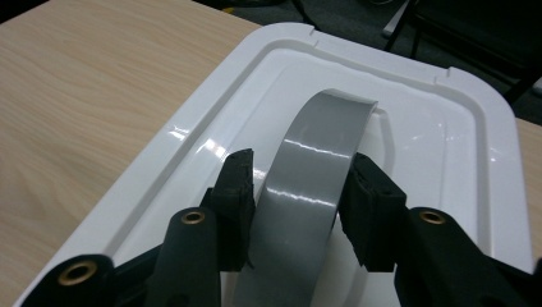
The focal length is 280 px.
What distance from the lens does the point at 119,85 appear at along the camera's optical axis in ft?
1.106

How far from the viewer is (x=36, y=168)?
270 mm

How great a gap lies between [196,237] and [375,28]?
1.753 meters

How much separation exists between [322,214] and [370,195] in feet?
0.054

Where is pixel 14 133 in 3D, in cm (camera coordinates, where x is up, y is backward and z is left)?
(2.1, -29.1, 27.0)

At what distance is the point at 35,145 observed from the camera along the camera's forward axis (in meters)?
0.284

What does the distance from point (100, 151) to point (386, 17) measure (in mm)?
1771

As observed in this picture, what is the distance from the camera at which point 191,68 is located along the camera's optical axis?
36.0 centimetres

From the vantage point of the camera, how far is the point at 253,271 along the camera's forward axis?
8.8 centimetres

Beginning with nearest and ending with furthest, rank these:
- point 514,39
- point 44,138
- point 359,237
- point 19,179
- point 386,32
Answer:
point 359,237 → point 19,179 → point 44,138 → point 514,39 → point 386,32

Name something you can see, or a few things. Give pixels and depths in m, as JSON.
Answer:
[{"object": "lid handle", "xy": [313, 192], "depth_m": 0.091}]

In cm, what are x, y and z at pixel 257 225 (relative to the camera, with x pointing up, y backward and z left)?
(-2.4, -9.0, 0.4)

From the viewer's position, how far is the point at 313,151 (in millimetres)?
100

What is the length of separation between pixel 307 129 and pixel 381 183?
0.038 m

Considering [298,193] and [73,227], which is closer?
[298,193]

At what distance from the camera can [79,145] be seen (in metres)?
0.287

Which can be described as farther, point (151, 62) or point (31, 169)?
point (151, 62)

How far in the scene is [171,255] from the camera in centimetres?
5.7
